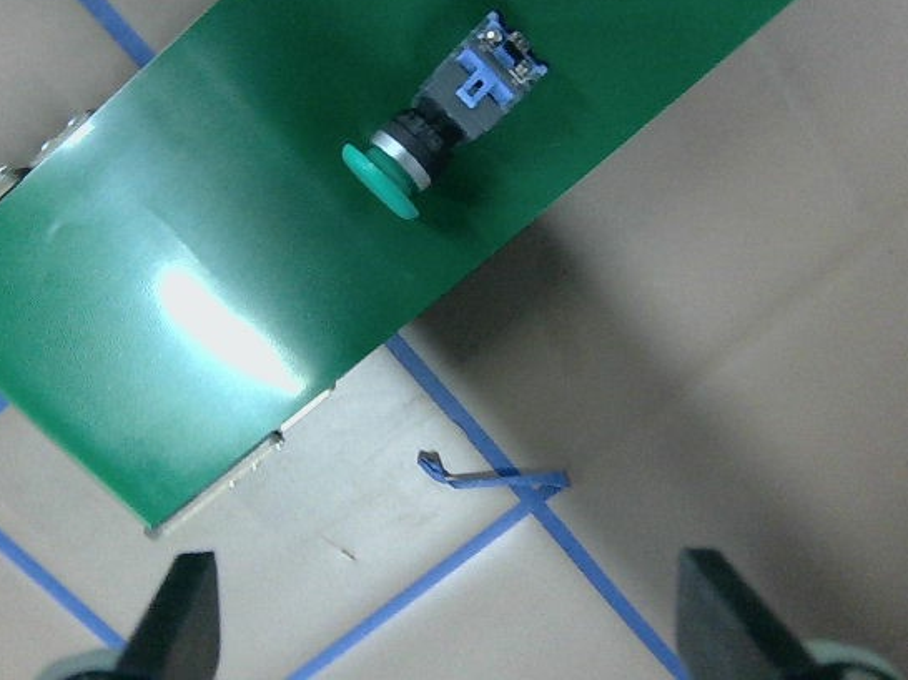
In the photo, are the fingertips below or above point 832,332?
The fingertips appear below point 832,332 in the photo.
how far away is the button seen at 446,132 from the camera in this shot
Roughly 31.1 cm from the viewpoint.
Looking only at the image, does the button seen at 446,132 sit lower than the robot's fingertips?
No.
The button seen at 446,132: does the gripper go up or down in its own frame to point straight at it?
Shift up.
